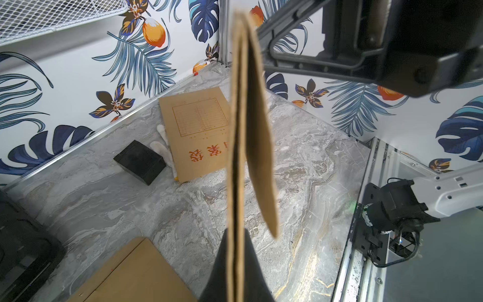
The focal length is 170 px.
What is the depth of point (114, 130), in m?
0.523
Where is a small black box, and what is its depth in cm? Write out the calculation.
Pixel: (139, 162)
Endpoints: (123, 149), (158, 174)
Span in pixels = √((158 − 123)² + (174 − 149)²) = 43 px
Physical span ≈ 10.7 cm
Distance = focal length × physical span ÷ span in pixels = 170 × 10.7 ÷ 43 = 42.3 cm
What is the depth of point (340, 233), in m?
0.430
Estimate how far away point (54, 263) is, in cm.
30.9
